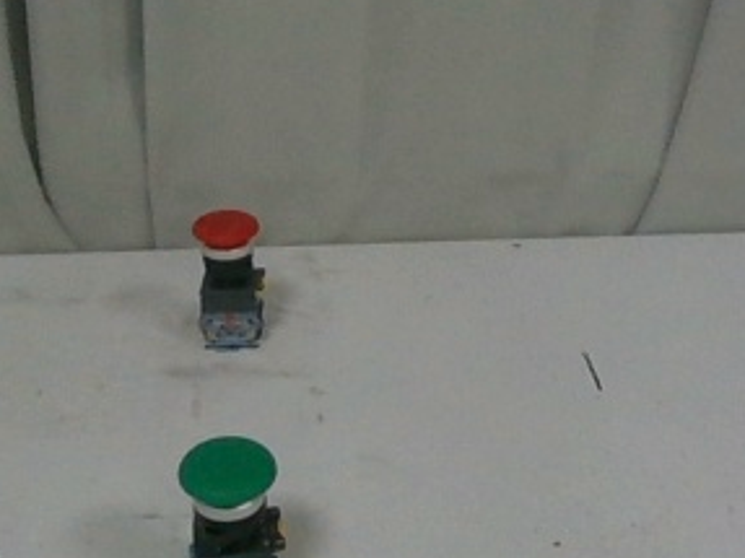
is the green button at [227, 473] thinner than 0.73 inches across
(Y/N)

N.

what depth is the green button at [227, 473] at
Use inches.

15.4 inches.

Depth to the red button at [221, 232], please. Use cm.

57.6 centimetres.

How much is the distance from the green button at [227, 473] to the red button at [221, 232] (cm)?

21.2 centimetres.

